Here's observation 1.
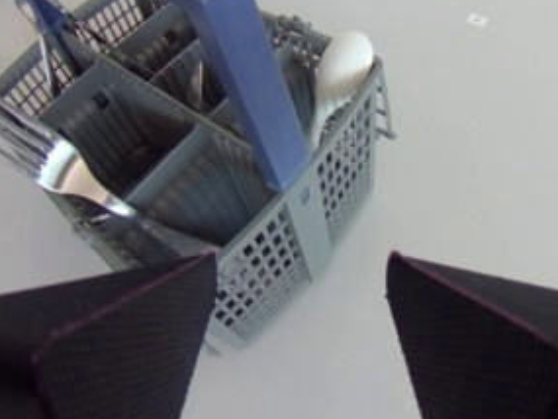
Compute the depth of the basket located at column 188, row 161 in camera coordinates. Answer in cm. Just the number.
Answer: 21
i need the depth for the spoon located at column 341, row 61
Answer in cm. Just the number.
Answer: 20
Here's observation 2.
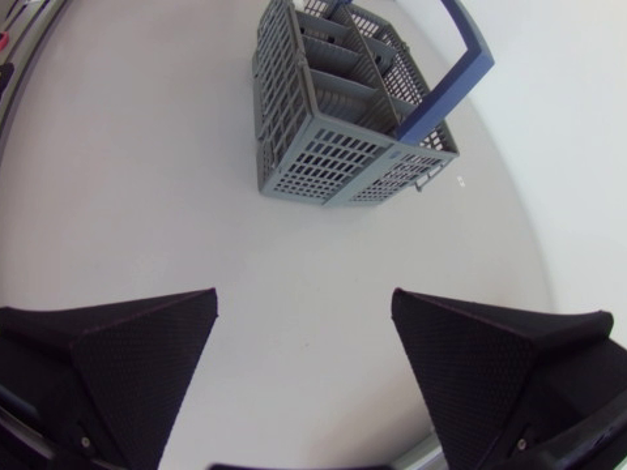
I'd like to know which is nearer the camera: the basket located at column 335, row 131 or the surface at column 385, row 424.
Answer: basket located at column 335, row 131
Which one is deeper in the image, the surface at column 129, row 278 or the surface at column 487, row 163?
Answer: surface at column 487, row 163
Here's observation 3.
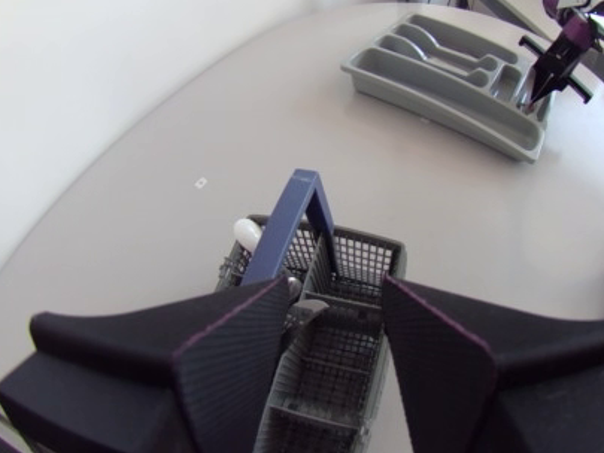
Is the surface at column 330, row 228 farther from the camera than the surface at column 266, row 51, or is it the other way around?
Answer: surface at column 266, row 51
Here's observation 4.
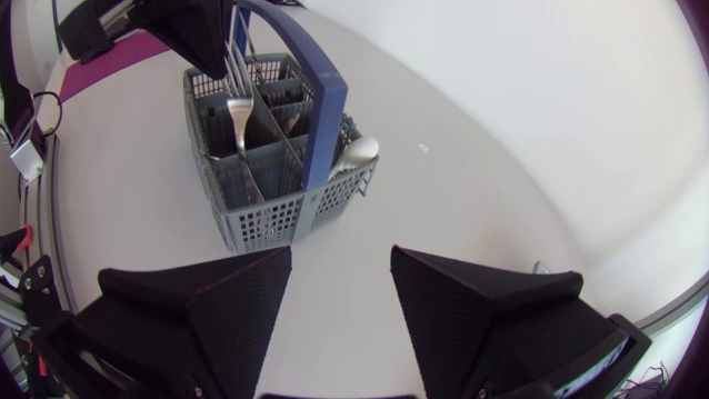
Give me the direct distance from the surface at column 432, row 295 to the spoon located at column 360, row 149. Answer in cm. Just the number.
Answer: 17
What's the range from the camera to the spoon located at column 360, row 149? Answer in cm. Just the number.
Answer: 23
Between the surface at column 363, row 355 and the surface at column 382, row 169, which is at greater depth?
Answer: surface at column 382, row 169
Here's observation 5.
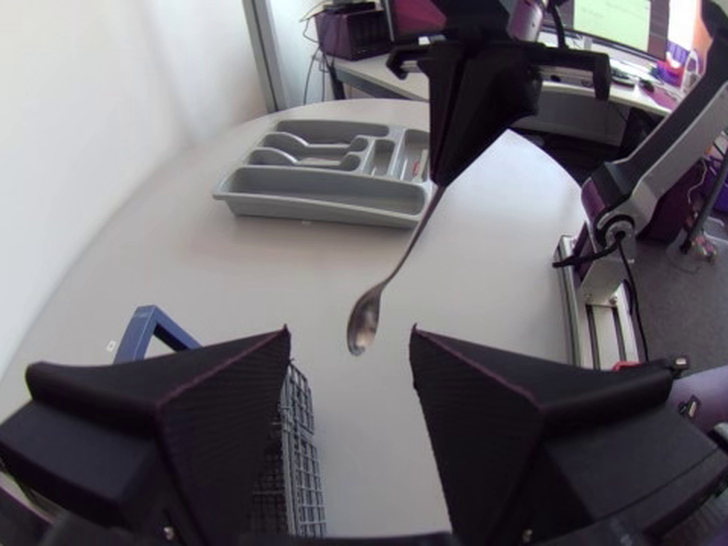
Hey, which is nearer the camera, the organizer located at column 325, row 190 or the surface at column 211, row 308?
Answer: surface at column 211, row 308
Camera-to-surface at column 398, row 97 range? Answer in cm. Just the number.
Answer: 98
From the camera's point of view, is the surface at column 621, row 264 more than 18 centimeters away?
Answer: Yes.
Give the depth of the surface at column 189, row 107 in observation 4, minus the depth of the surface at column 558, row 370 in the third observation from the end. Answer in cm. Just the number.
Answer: 18
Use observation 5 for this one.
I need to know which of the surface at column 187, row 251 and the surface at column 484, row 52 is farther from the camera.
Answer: surface at column 187, row 251
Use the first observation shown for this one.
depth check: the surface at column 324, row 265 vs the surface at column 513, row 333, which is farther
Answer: surface at column 324, row 265
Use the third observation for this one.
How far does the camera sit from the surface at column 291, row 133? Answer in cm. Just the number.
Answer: 54
